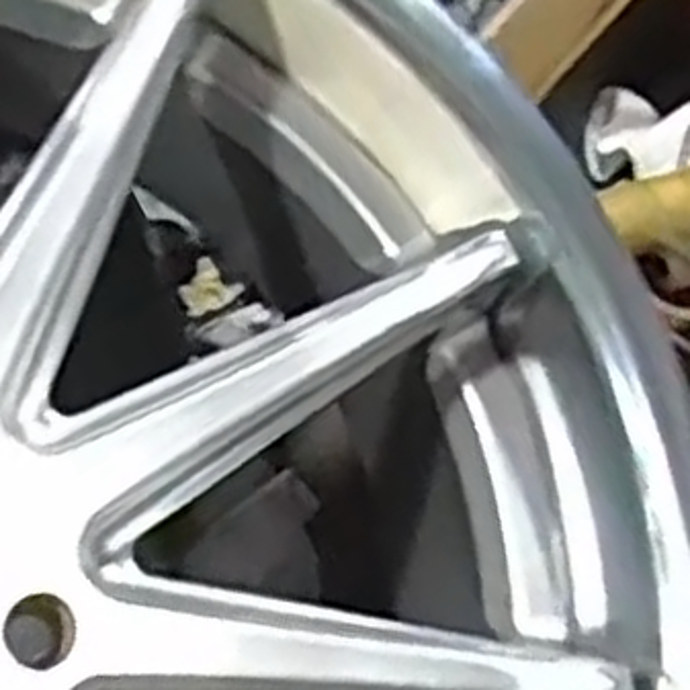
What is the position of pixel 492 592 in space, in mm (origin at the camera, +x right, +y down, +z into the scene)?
(53, 89, 514)

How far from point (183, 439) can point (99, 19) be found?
0.163 meters

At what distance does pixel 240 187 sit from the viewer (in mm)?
565

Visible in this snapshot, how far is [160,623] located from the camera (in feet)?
1.415

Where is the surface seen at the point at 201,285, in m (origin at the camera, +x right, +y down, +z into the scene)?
(-0.080, -0.033, 0.774)

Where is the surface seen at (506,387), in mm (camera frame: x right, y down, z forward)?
(60, 16, 521)

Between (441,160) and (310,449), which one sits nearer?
(441,160)

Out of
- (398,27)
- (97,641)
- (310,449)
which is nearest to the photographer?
(97,641)

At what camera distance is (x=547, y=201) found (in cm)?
48.8

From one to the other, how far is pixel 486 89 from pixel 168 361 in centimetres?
26.1

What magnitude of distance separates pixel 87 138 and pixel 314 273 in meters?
0.145

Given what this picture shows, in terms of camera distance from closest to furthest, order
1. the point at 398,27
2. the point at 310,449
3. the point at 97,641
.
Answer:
1. the point at 97,641
2. the point at 398,27
3. the point at 310,449

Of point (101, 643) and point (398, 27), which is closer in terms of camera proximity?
point (101, 643)

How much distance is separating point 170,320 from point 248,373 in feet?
0.762

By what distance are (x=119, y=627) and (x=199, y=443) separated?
0.215 feet

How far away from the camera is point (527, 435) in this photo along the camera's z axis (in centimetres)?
51.8

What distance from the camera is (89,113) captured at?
45.1 cm

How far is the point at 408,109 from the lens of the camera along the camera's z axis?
49.7 cm

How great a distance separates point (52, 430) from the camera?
453mm

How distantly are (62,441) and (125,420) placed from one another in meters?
0.021

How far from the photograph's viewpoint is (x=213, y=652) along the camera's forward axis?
1.417 feet

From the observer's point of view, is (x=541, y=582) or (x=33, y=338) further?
(x=541, y=582)

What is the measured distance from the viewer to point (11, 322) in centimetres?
44.3
